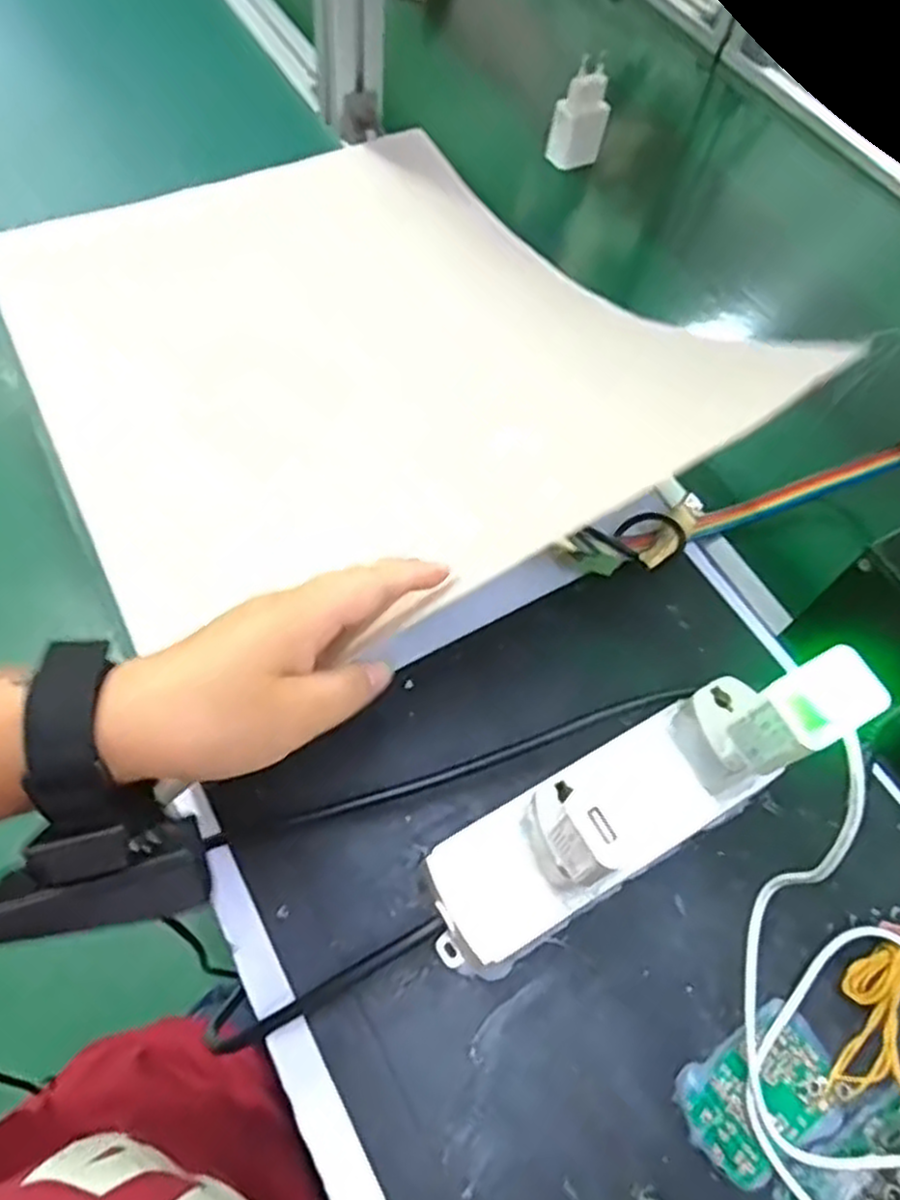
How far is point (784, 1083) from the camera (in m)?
0.308
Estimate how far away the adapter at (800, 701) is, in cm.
28.2
